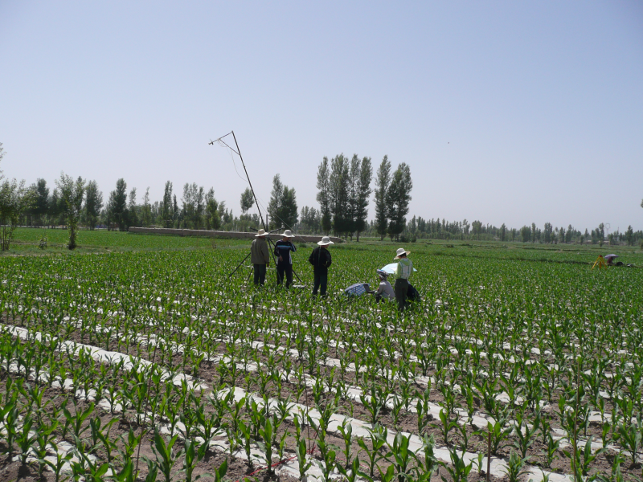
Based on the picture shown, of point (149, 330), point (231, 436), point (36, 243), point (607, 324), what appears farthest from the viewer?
point (36, 243)

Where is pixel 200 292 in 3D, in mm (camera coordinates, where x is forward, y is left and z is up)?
(10211, 3228, -1362)

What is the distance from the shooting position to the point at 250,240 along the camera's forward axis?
53.0 metres

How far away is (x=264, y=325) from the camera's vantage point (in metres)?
7.51

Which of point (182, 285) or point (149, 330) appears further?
point (182, 285)

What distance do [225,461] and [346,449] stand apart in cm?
97

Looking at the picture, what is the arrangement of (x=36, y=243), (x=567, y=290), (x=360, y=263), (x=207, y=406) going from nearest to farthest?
(x=207, y=406)
(x=567, y=290)
(x=360, y=263)
(x=36, y=243)

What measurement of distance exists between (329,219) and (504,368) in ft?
189

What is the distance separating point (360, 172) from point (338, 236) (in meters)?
11.3

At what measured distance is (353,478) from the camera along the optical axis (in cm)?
268

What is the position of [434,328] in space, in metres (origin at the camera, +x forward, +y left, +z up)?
(7.88, -2.33, -1.81)

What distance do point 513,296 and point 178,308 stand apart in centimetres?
957

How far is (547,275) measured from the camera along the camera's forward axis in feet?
65.0

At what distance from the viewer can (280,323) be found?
23.5ft

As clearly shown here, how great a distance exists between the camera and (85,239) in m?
42.2

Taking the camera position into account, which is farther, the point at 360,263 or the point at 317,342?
the point at 360,263

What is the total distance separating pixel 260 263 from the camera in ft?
36.9

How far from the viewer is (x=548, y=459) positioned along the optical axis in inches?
125

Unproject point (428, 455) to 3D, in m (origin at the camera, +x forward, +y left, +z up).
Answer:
(2.88, -0.81, -1.61)

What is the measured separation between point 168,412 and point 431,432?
251cm

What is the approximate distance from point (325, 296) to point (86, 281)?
709 centimetres

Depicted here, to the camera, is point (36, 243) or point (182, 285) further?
point (36, 243)

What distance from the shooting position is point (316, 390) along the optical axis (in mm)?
4207
